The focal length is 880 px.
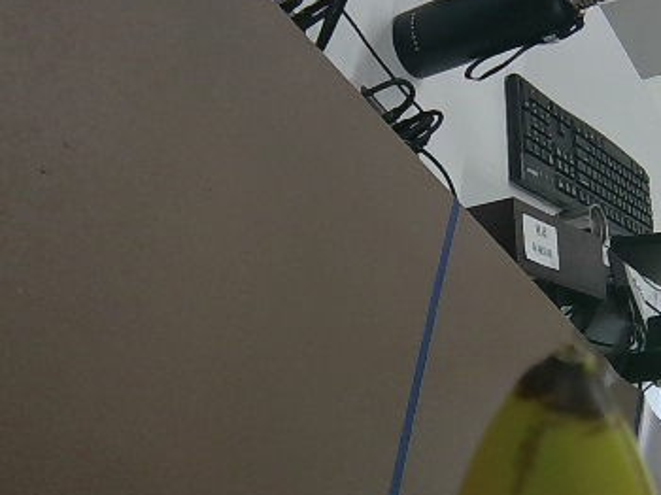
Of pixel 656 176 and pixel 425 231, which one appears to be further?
pixel 656 176

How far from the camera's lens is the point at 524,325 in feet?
2.658

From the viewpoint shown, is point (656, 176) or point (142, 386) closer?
point (142, 386)

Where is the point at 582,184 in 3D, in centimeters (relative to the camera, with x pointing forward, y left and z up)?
(118.5, -34.7, 8.8)

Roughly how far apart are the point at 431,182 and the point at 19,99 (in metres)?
0.362

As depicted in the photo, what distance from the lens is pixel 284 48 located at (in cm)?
61.3

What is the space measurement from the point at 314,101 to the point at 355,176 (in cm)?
6.4

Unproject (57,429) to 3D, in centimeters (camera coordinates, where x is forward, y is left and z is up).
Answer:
(43.6, 13.1, -8.8)

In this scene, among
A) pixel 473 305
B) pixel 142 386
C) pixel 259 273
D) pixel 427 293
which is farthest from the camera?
pixel 473 305

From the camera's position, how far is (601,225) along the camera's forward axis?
1.136m

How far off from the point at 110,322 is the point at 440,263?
325 millimetres

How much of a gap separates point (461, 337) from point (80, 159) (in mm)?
365

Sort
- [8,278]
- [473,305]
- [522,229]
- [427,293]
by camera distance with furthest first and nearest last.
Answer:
[522,229], [473,305], [427,293], [8,278]

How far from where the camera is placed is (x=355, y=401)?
0.608 metres

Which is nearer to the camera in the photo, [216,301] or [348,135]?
[216,301]

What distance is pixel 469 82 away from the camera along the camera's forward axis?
1.020 meters

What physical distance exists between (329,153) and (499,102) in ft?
1.634

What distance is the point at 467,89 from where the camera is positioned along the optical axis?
1.013m

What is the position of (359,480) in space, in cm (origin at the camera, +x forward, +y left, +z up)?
(59.5, -2.0, -16.0)

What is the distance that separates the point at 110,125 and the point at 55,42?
0.161 ft

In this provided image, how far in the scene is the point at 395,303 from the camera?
662mm

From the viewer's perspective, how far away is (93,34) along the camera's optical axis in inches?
19.45

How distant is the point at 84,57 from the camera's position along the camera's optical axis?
48.7 cm
